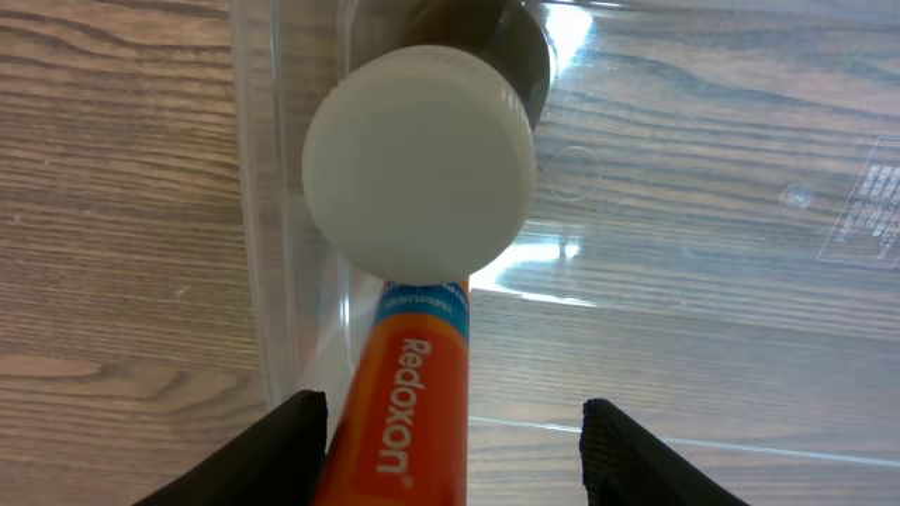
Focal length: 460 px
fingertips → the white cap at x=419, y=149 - 6.2 centimetres
